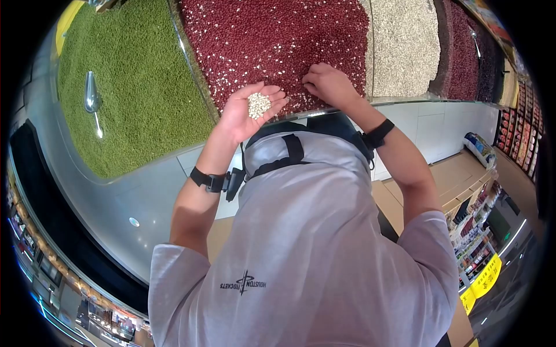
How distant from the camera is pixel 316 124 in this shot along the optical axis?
2.947ft

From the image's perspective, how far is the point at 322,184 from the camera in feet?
0.979

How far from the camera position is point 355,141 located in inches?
15.35

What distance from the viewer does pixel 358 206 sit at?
286 mm

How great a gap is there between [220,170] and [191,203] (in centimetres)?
8.8

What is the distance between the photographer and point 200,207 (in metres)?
0.320

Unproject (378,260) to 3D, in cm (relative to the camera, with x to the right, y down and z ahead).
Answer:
(12.6, 10.1, 18.2)

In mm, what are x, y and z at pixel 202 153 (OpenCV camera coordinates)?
(-148, -52, 326)

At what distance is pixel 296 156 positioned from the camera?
0.360m

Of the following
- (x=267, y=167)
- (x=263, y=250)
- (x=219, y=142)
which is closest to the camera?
(x=263, y=250)

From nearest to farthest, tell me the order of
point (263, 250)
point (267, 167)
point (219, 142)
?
point (263, 250), point (219, 142), point (267, 167)

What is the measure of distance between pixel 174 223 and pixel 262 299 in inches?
9.56

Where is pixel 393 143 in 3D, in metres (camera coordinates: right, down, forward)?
(0.226, -0.071, 0.292)

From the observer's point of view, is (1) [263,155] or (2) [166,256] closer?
(2) [166,256]

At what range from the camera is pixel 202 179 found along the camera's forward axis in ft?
1.040

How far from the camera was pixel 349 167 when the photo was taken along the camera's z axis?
0.362 metres

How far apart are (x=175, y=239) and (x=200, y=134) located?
29.1 cm

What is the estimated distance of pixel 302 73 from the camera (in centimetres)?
37.4

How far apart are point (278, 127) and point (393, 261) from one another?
0.451 metres

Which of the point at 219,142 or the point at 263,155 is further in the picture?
the point at 263,155

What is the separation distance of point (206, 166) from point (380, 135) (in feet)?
1.159

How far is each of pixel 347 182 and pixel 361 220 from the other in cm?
8.7

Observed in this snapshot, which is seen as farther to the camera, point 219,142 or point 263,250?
point 219,142
